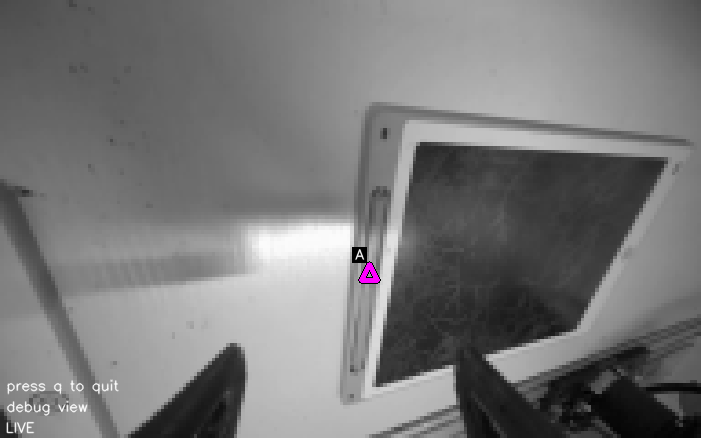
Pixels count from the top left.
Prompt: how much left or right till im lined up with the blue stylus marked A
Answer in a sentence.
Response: It's 0.4 inches to the right.

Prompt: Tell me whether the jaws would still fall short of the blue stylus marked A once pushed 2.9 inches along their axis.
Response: Nope

